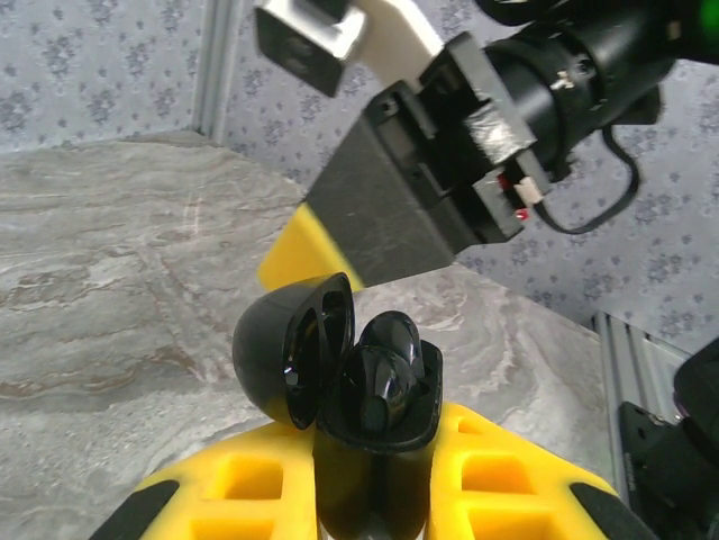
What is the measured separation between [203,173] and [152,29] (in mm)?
229

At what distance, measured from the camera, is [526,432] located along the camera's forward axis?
39.0 centimetres

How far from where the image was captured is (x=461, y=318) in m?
0.513

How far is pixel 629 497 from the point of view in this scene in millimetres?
358

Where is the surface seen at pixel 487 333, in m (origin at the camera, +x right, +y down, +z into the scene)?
(0.140, 0.072, 0.505)

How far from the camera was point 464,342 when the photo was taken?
47.5 cm

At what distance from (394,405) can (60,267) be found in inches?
16.03

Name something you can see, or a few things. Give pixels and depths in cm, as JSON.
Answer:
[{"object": "open black charging case", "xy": [378, 422], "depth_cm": 6.8}, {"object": "black earbud", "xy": [388, 371], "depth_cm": 7.2}]

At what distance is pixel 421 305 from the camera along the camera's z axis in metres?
0.509

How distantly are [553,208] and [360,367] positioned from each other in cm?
62.8

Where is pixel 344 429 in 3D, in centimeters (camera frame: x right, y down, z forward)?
(-0.3, 2.5, 6.9)

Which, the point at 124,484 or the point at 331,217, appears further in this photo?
the point at 124,484

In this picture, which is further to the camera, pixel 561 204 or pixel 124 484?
pixel 561 204

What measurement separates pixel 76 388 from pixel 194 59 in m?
0.620

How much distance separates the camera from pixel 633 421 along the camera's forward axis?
440mm

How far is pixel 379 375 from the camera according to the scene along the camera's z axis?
7.1 centimetres

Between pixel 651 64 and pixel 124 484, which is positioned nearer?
pixel 651 64

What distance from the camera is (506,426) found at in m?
0.388
